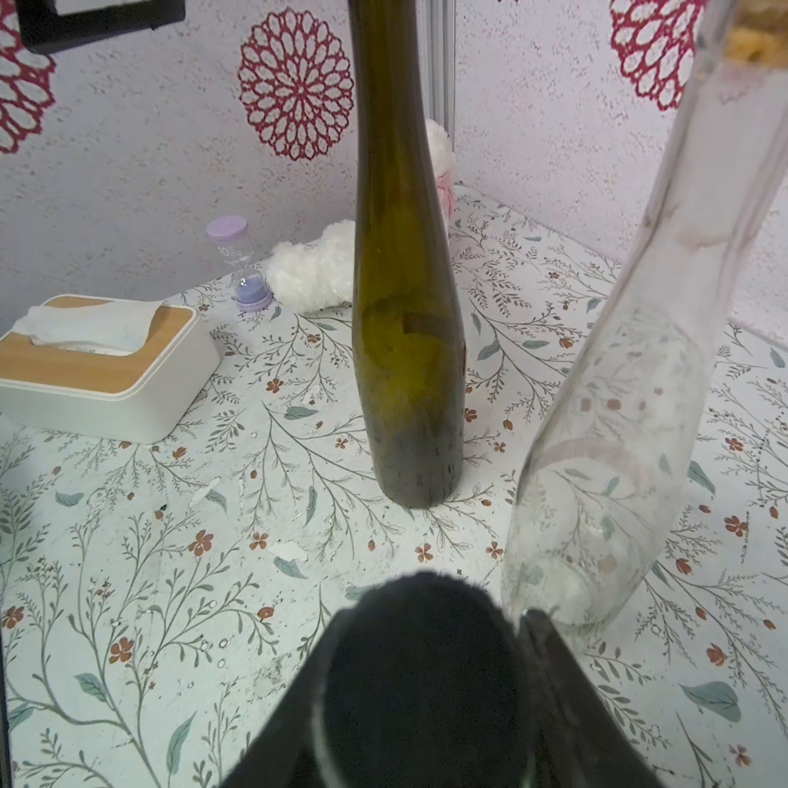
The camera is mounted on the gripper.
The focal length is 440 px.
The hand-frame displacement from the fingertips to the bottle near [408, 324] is 1 inch to the left, 0 inches up and 7 inches forward.
